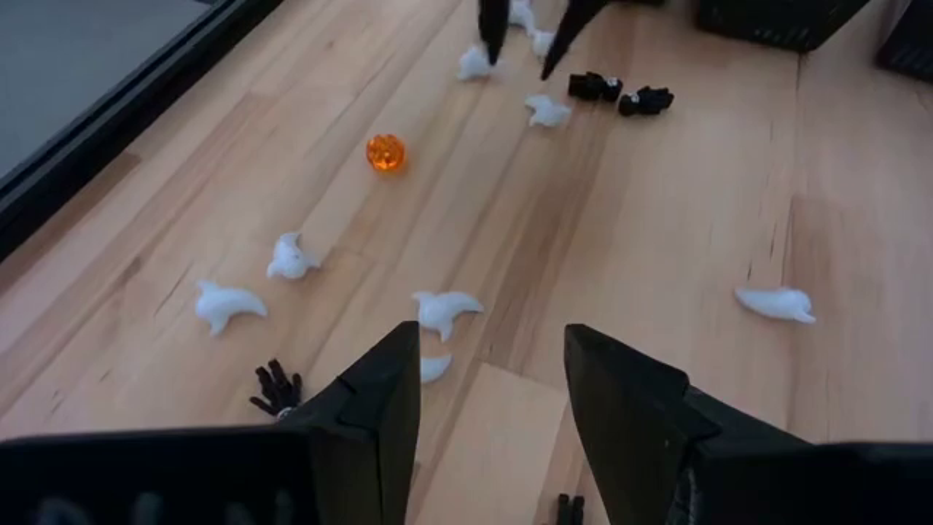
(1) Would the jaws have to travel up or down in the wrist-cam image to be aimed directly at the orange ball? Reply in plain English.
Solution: Go up to aim at the orange ball.
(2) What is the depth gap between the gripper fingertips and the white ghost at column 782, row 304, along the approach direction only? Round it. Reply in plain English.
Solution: Approx. 4 inches.
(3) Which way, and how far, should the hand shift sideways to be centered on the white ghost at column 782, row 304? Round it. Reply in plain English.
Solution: Just about 6 inches right.
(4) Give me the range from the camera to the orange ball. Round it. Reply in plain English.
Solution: I'd estimate 11 inches.
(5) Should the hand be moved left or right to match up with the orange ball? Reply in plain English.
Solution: Left!
